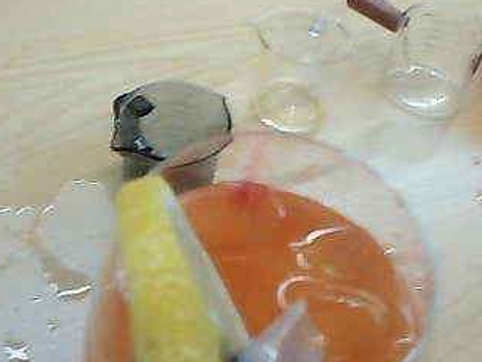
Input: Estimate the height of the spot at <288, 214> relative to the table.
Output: It's 0.194 m up.
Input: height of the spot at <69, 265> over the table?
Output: It's 0.000 m up.
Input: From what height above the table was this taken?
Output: The camera is at 0.313 m.
